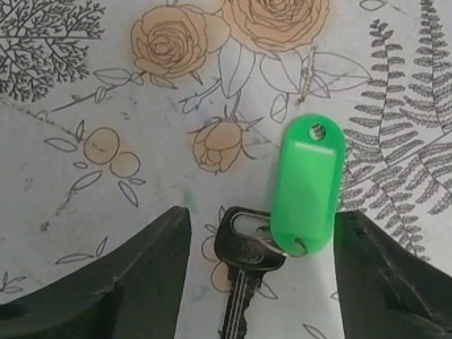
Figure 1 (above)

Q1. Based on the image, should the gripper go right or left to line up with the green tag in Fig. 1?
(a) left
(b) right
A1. b

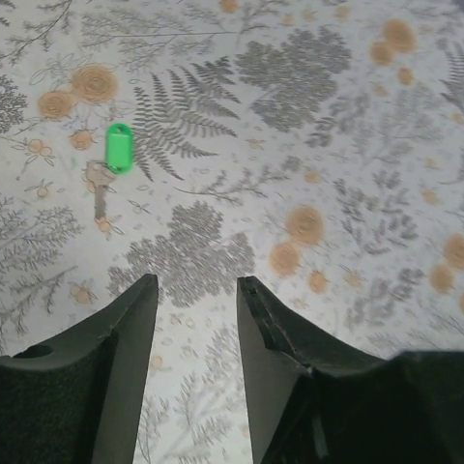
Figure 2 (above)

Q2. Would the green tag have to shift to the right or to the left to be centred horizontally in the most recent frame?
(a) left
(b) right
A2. b

